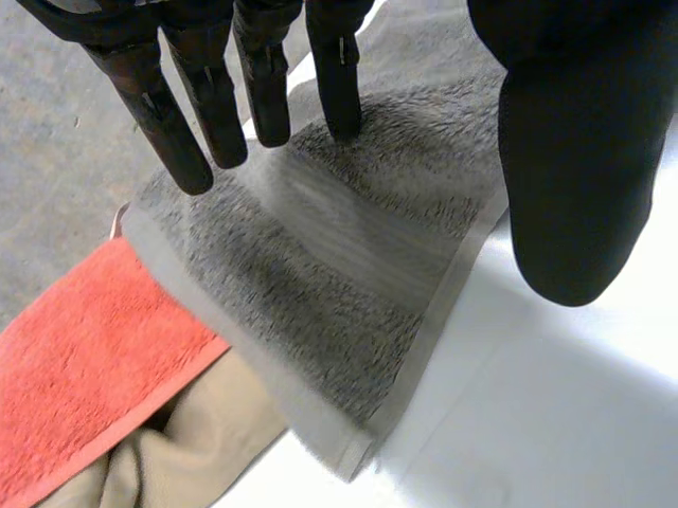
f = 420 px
1. How far does the point at column 34, row 486 lie from the point of view of this shot?
About 0.179 metres from the camera.
2. how far away is the orange towel at pixel column 86, row 359 from the camera in this shot
I'd estimate 0.204 metres.
3. Can you tell if the point at column 90, row 377 is closer to the camera than the point at column 34, row 61?
Yes.
4. What's the spatial distance between the crumpled beige cloth at pixel column 180, row 443 and the orange towel at pixel column 86, row 359?
approx 0.065 metres
5. Give me the depth of the crumpled beige cloth at pixel column 180, row 443.
Estimated at 0.187 metres.
6. Is the point at column 122, row 388 or the point at column 117, row 167 the nearer one?
The nearer one is the point at column 122, row 388.
7. Looking at this photo, what's the depth of the point at column 116, row 396?
It's about 0.194 metres away.
8. What is the depth value of the point at column 76, row 473?
About 0.181 metres.
